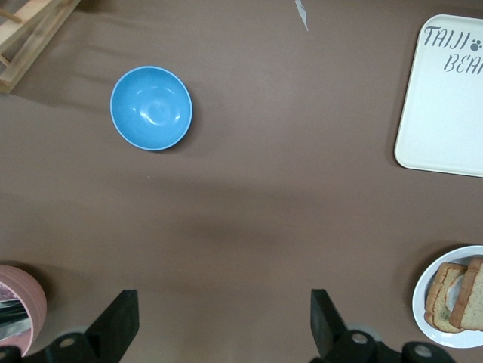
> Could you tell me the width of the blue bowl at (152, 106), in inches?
Approximately 5.3 in.
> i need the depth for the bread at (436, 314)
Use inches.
Close to 22.3 in.
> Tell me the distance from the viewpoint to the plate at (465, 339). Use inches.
Close to 23.1 in.
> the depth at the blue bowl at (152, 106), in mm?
Roughly 513 mm.
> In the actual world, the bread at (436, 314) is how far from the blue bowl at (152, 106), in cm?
About 66.7 cm apart.
